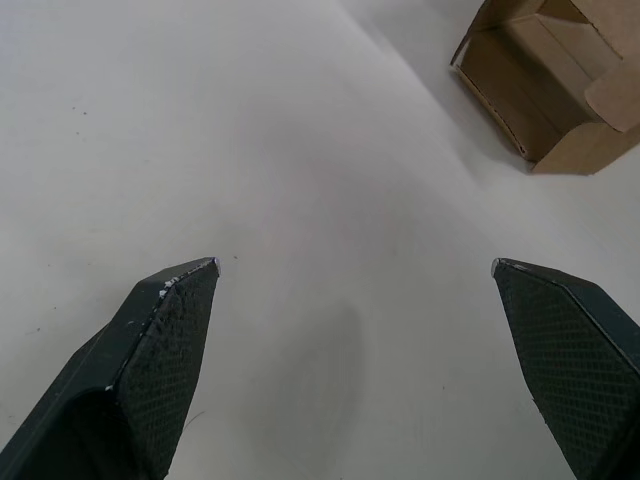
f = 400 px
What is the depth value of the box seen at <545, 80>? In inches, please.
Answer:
8.9
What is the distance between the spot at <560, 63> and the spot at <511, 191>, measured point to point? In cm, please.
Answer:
11.8
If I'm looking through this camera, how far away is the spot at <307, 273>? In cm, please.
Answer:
13.3
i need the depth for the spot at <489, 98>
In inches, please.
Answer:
8.2
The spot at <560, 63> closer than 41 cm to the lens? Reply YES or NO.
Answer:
YES
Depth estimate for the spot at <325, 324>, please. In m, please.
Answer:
0.126
